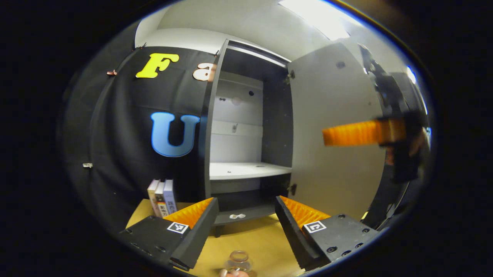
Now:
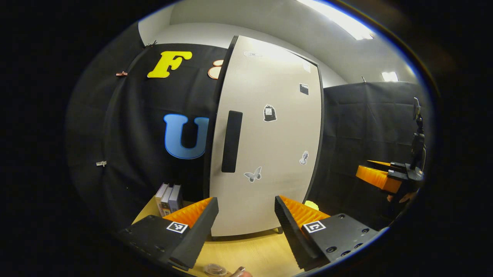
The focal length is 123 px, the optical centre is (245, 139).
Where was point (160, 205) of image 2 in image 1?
[153, 200]
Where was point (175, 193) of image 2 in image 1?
[169, 186]
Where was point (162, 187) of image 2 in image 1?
[153, 183]
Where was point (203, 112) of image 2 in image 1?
[189, 110]
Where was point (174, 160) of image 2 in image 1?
[162, 158]
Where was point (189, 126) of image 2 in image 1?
[176, 124]
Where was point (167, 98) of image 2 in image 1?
[154, 97]
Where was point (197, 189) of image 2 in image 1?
[186, 188]
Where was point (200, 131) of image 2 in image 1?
[186, 128]
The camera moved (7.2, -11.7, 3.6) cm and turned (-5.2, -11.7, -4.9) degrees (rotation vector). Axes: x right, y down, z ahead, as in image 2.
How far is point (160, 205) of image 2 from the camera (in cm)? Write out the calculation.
Same point in image 1: (153, 200)
Lens distortion: too large to triangulate
Depth ≈ 34.8 cm
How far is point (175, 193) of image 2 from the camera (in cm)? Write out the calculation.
Same point in image 1: (169, 186)
Lens distortion: too large to triangulate
Depth ≈ 42.1 cm
